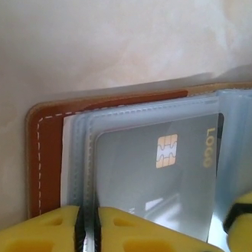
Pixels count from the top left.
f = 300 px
- left or right from the jaws to the card holder at 47,154: left
- approach-axis distance from fingertips to the grey card at 152,184 (cm): 1.4
- the grey card at 152,184 left or right of hand: right
- the grey card at 152,184 height off gripper centerline, wrist view (cm; positive means down): -0.3
